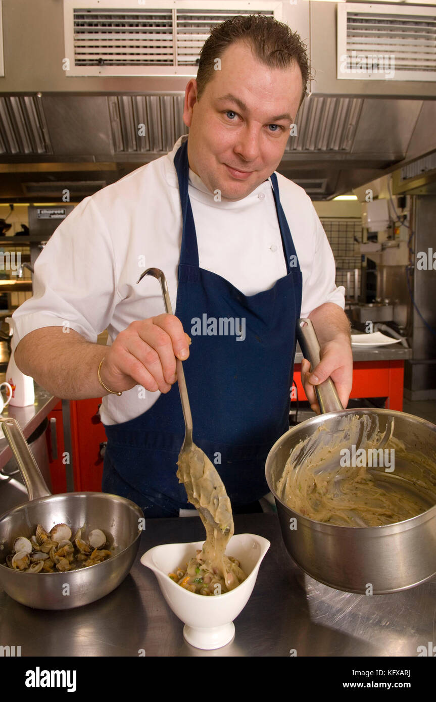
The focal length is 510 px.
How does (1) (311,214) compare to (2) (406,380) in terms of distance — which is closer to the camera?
(1) (311,214)

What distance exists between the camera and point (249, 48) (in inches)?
46.0

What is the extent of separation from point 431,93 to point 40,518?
329cm

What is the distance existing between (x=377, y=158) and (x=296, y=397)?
2.07 meters

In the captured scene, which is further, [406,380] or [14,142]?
[406,380]

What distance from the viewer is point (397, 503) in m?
1.24

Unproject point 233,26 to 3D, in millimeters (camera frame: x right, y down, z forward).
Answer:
(37, -762, 1203)

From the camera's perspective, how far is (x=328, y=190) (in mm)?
4297

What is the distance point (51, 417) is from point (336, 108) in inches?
106

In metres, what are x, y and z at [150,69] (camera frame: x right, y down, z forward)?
(-0.39, -1.62, 2.94)

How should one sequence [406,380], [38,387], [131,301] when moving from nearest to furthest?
[131,301] < [38,387] < [406,380]

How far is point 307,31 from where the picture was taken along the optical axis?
2.94 meters

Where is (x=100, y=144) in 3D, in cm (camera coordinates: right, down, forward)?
(-79, -139, 346)

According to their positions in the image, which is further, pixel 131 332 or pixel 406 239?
pixel 406 239

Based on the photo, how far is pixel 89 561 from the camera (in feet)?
3.46

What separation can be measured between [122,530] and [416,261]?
5333mm

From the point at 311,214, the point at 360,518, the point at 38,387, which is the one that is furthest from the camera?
the point at 38,387

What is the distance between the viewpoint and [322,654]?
84 centimetres

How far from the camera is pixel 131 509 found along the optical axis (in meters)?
1.10

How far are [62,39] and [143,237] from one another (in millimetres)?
2146

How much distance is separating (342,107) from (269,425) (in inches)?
108

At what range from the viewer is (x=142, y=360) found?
96cm

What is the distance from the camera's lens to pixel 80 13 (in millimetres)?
2830
